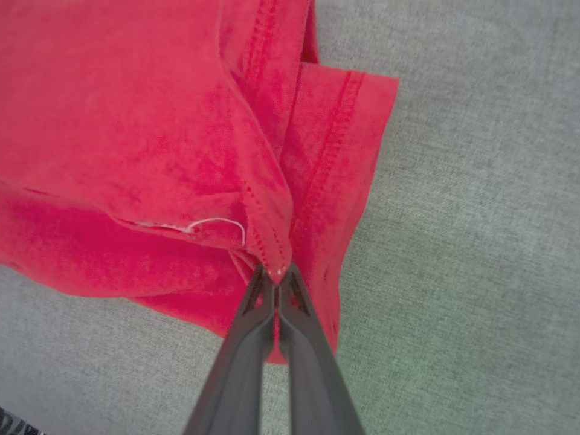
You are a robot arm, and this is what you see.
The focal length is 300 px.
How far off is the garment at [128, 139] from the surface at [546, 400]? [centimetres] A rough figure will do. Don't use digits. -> nineteen centimetres
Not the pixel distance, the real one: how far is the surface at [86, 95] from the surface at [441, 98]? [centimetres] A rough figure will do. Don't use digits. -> fourteen centimetres
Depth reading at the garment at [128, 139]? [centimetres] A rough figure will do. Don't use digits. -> twelve centimetres
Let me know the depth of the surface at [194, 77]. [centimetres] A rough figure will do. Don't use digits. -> eleven centimetres
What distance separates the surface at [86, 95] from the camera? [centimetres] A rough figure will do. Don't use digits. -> twelve centimetres
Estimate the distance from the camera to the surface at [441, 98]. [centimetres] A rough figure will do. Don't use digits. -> eleven centimetres
